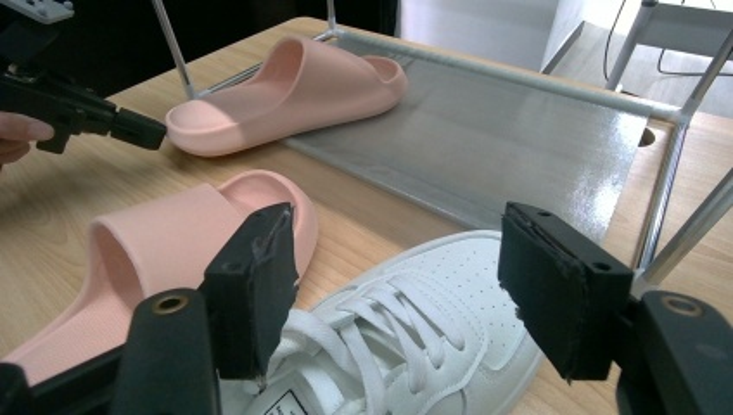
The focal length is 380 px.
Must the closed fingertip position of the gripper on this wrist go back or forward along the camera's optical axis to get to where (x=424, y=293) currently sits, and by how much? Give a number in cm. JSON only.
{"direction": "forward", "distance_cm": 6.5}

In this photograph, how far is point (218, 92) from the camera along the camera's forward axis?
0.393 m

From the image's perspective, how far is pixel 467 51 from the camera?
5.889ft

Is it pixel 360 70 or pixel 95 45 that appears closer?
pixel 360 70

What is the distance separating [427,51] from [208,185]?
0.382 metres

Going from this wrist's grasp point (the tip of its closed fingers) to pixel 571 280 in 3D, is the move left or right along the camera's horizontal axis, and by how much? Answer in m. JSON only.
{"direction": "right", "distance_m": 0.032}

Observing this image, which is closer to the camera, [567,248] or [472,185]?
[567,248]

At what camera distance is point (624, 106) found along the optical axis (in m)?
0.404

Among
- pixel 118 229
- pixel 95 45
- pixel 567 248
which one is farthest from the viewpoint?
pixel 95 45

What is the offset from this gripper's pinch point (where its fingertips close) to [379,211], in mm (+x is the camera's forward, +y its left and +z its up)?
(202, -3, 2)

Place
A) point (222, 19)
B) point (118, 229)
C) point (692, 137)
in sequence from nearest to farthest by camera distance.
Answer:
point (118, 229) < point (692, 137) < point (222, 19)

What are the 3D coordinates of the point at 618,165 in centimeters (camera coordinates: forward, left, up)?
(34.2, -23.2, 3.8)

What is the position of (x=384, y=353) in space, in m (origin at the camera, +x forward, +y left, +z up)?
(0.148, -0.008, -0.058)

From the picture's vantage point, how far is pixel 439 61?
50.3 centimetres

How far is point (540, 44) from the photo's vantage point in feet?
5.276

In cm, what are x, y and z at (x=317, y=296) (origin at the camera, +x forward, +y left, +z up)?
(26.0, 3.3, -6.2)

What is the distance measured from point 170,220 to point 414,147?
9.20 inches

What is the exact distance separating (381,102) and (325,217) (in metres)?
0.162

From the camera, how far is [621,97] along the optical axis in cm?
41.0

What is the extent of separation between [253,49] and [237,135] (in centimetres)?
27.2

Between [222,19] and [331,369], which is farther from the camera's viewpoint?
[222,19]

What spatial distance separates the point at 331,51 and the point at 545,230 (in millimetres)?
333

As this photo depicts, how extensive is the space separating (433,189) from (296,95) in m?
0.156

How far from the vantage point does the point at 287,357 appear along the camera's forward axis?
15.4 centimetres

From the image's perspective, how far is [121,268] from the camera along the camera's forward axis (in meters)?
0.246

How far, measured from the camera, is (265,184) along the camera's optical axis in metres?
0.296

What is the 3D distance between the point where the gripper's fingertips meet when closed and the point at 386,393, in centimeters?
5.9
